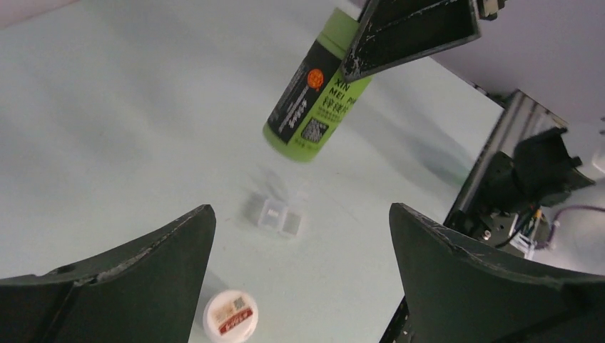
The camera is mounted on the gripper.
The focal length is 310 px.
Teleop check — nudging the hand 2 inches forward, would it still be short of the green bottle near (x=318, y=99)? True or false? True.
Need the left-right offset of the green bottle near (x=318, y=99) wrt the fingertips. Right: 0.5 inches.
